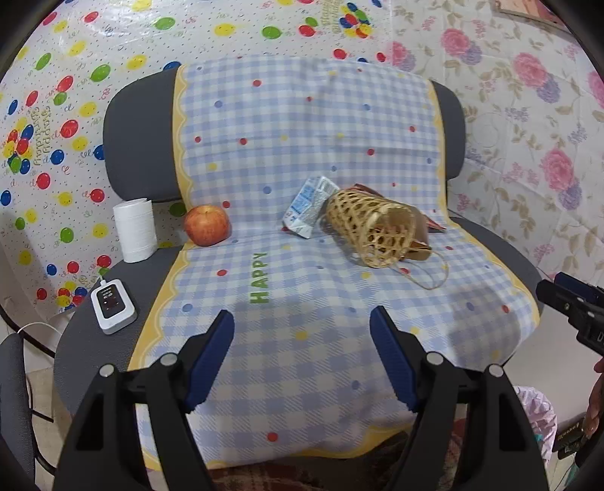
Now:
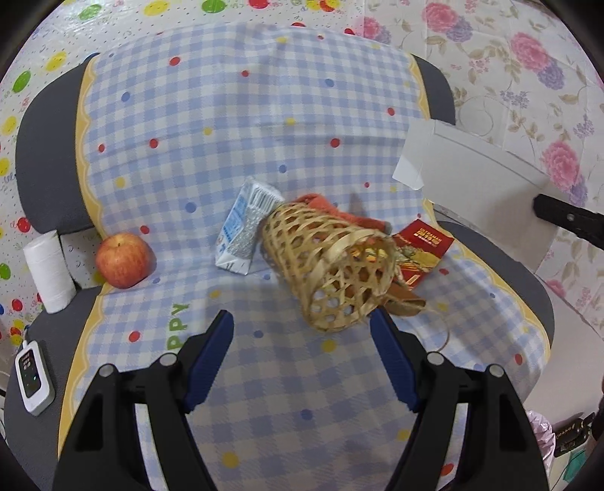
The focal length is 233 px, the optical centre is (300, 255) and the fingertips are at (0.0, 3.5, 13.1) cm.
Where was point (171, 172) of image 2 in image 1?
[255, 164]
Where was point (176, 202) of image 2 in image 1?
[256, 185]
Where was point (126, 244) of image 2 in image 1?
[214, 212]
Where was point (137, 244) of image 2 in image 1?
[222, 213]
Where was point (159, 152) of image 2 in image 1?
[247, 148]
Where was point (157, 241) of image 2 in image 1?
[235, 214]
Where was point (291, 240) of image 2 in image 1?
[353, 206]
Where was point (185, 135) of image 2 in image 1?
[267, 138]
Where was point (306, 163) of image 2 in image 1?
[350, 165]
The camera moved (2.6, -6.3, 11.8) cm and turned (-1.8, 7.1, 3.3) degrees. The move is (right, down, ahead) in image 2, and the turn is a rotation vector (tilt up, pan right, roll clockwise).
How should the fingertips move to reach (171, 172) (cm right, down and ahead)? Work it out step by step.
Match in image 1: (255, 164)
Lens distortion: too large to triangulate
Estimated depth ~ 24.4 cm
Right of the camera ~ -16.0 cm
Down from the camera ~ -10.3 cm
Offset = (right, down, depth) - fingertips = (-16.0, -10.3, 24.4) - (0.0, 3.5, 13.1) = (-16.0, -13.8, 11.3) cm
Would the fingertips close on that exact spot? no
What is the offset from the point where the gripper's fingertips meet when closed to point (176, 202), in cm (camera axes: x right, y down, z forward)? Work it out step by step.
Match in image 1: (256, 185)
Lens distortion: too large to triangulate
Estimated depth ~ 26.7 cm
Right of the camera ~ -16.2 cm
Down from the camera ~ -6.9 cm
Offset = (right, down, depth) - fingertips = (-16.2, -6.9, 26.7) - (0.0, 3.5, 13.1) = (-16.2, -10.4, 13.6) cm
Would the fingertips close on that exact spot? no
